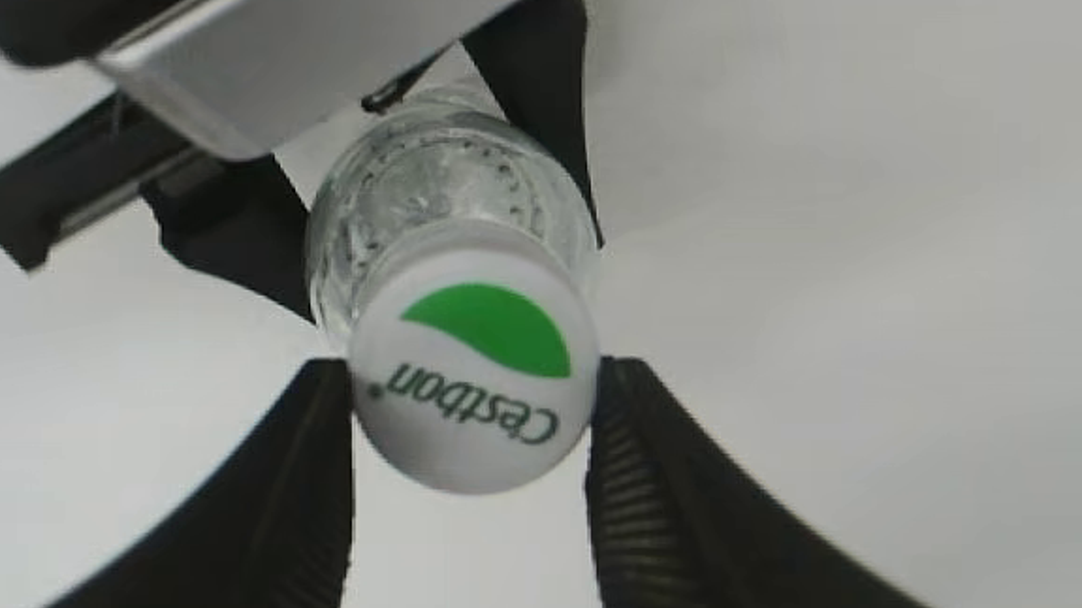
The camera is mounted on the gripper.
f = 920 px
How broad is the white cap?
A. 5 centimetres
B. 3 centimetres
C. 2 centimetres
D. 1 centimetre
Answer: B
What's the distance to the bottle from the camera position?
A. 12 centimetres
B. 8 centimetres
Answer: A
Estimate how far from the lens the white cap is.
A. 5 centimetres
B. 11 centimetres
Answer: B
